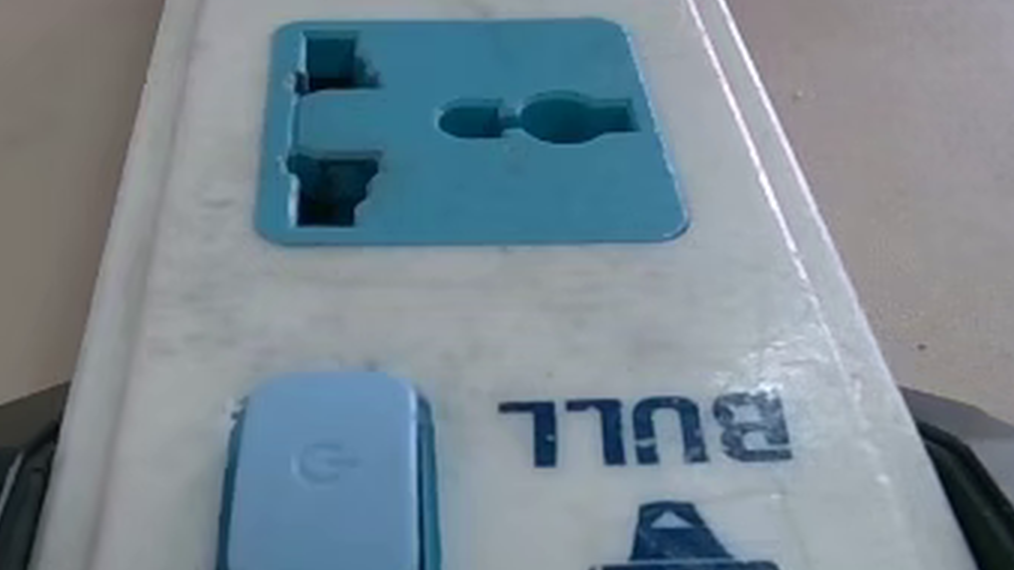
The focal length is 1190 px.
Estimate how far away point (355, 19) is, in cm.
11.0
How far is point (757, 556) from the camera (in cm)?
6.5
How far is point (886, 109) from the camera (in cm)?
15.6
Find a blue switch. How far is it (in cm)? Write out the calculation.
Position in the image: (328, 556)
Opposite edges: (226, 513), (430, 513)
Apparent size = 430 - 226 = 204 px
True size: about 1.1 cm
Depth = focal length * true size / apparent size = 1190 * 1.1 / 204 = 6.4 cm
